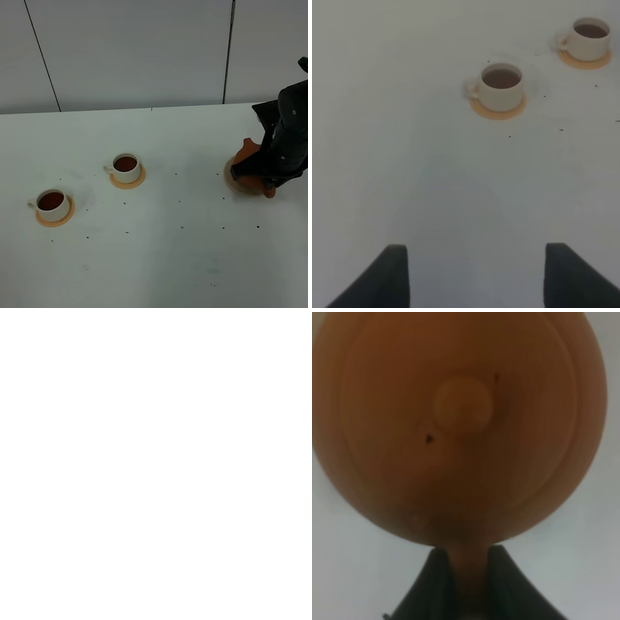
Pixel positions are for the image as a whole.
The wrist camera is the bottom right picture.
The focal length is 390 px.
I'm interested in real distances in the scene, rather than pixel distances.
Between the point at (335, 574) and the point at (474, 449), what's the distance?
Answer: 3.3 in
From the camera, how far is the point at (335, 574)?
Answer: 6.8 in
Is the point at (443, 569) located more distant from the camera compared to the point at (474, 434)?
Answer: no
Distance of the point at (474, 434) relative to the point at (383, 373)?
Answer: 1.7 in
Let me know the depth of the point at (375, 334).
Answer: 5.8 in
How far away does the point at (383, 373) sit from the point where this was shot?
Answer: 5.9 in
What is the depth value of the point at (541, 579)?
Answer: 7.0 in
